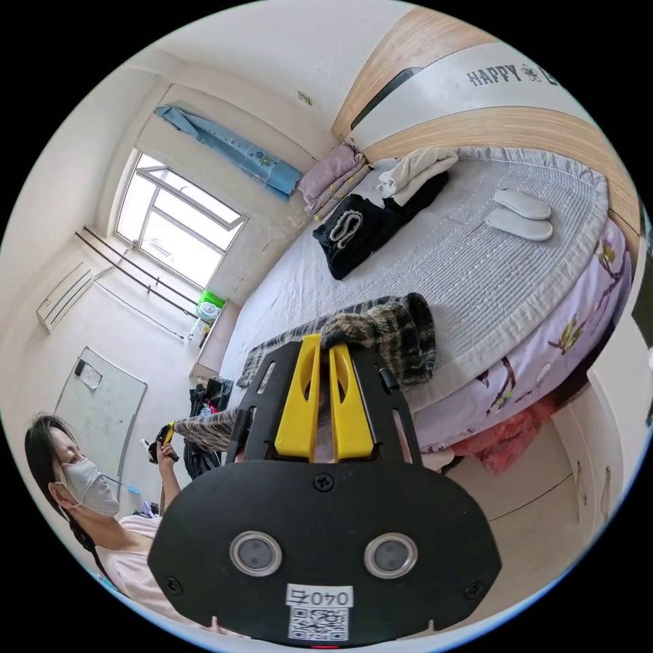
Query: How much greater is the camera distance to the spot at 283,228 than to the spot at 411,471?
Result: about 190.5 centimetres
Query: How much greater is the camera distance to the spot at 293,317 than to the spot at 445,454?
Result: about 49.5 centimetres
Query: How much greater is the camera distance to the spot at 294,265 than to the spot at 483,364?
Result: about 114.6 centimetres
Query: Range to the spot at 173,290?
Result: about 213.3 centimetres
